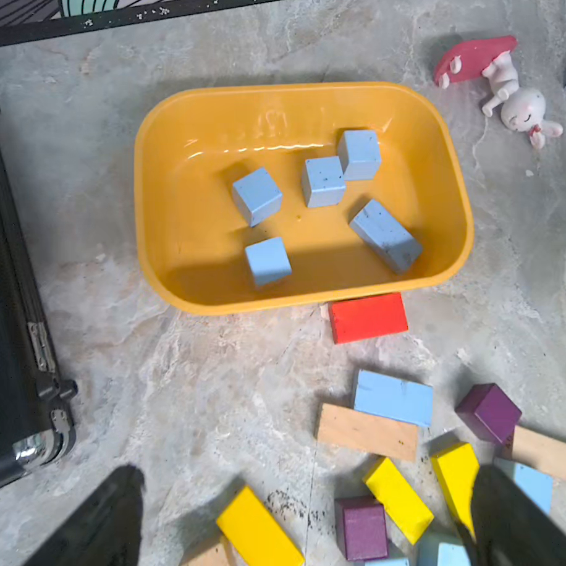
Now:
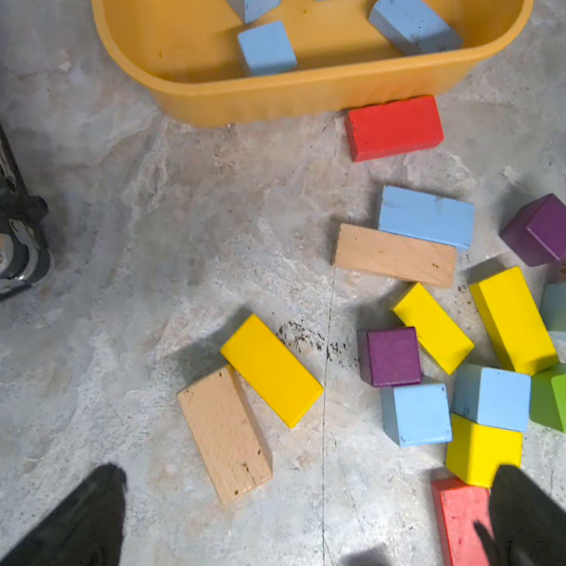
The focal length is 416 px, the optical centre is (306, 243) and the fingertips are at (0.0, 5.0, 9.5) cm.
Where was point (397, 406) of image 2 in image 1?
out of view
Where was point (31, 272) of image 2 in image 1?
[61, 454]
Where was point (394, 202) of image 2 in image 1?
[367, 385]
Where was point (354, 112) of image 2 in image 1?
[336, 305]
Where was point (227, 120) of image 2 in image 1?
[231, 312]
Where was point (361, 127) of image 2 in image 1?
[341, 319]
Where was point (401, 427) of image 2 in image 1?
out of view
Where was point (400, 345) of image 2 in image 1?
[370, 521]
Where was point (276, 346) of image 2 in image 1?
[265, 517]
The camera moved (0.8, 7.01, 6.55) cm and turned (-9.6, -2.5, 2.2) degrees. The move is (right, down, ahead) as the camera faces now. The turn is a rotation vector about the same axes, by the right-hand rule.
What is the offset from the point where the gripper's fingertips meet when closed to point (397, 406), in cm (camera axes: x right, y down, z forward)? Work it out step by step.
In image 1: out of view, so can't triangulate
Depth by eye ≈ 22.9 cm
Right of the camera ≈ 5.1 cm
Down from the camera ≈ 8.4 cm
From the fingertips = (right, down, depth) - fingertips = (5.1, 8.4, 22.9) - (0.0, 5.0, 9.5) = (5.1, 3.4, 13.4) cm
Between the fingers? no
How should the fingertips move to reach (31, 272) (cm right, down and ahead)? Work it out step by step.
In image 1: (61, 454)
Lens distortion: small, but non-square pixels can throw off triangulation
Depth by eye ≈ 22.2 cm
Right of the camera = (x - centre x) × depth / focal length = (31 - 306) × 22.2 / 416 = -14.7 cm
Down from the camera = (y - centre y) × depth / focal length = (272 - 243) × 22.2 / 416 = 1.5 cm
From the fingertips = (right, down, depth) - fingertips = (-14.7, 1.5, 22.2) - (0.0, 5.0, 9.5) = (-14.7, -3.5, 12.7) cm
Between the fingers? no
